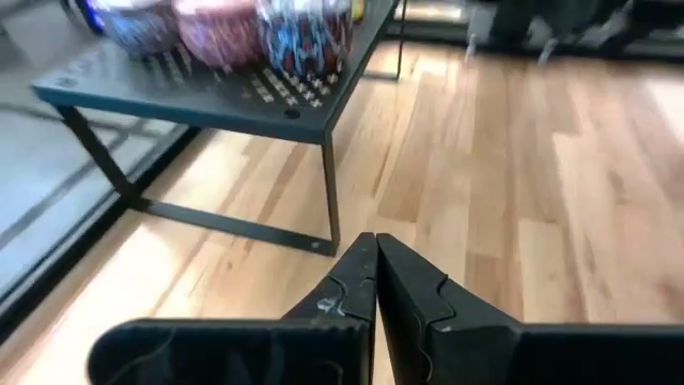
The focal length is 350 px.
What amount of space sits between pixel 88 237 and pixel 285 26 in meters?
0.255

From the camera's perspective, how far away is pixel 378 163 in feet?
1.222

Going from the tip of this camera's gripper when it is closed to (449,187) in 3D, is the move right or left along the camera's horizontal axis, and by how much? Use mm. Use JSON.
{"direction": "right", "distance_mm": 94}

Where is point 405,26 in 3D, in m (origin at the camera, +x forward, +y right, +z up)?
(0.579, 0.103, 0.286)

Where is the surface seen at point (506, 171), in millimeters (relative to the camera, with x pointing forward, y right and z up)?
(356, 167, 25)

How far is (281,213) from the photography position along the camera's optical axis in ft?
1.080

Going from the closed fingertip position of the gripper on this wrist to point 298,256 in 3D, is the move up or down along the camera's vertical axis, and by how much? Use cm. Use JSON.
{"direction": "down", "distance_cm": 3.2}

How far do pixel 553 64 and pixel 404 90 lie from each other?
232mm

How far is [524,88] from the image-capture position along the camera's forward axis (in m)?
0.464

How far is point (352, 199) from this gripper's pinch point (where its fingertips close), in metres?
0.229

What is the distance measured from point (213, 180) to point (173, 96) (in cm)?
15.4

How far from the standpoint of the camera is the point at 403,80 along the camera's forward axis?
49.0 centimetres

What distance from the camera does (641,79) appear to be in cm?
46.7

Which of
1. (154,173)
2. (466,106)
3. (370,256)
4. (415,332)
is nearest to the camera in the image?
(415,332)

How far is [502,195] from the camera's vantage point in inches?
13.15

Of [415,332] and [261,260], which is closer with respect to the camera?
[415,332]

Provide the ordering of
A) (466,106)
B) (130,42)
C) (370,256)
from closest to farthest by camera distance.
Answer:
(370,256), (130,42), (466,106)

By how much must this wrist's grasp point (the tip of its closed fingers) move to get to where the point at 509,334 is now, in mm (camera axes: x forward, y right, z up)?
(-74, 7, 5)

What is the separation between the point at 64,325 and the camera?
10.20 inches

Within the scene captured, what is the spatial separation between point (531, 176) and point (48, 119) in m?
2.556

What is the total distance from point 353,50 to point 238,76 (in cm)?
8.6

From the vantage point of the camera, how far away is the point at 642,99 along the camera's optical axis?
0.435m

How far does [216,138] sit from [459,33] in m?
0.412

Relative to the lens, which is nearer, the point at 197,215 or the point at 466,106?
the point at 197,215

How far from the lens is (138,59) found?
259mm

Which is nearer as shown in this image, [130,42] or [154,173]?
[130,42]

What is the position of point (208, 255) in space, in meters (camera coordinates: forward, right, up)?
(0.299, -0.117, -0.051)
